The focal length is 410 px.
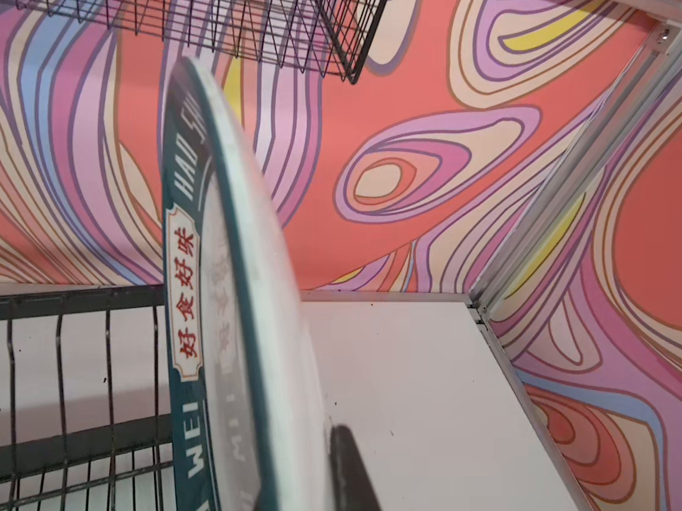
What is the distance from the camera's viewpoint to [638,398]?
52.7 centimetres

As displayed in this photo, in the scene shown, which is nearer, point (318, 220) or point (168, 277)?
point (168, 277)

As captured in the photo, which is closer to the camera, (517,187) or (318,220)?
(318,220)

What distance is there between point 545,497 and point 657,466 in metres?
0.125

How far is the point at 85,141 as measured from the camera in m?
0.406

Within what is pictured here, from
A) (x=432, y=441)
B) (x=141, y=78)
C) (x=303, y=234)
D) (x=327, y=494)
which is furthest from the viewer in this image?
(x=303, y=234)

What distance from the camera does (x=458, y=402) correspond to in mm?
566

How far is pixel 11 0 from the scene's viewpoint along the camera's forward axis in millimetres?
312

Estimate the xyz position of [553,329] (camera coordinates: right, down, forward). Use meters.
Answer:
(0.303, 0.097, 0.635)

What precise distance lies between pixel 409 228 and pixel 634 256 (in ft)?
0.884

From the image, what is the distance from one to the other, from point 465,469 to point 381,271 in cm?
26.7

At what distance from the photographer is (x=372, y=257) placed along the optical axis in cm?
63.3

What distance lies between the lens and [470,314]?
707mm

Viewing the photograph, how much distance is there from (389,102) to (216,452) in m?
0.390

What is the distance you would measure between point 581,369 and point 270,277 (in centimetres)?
63.2

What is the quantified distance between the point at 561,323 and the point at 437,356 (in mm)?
183

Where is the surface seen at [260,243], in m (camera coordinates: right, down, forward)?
(-0.015, -0.002, 0.075)

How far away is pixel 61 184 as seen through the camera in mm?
429

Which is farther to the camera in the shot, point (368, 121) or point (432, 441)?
point (432, 441)

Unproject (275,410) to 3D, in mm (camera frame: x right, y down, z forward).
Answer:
(-11, 23, 67)

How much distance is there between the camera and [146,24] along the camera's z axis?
1.152 ft

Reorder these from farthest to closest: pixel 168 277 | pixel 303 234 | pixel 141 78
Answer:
pixel 303 234 → pixel 141 78 → pixel 168 277

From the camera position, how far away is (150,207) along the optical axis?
47.7cm
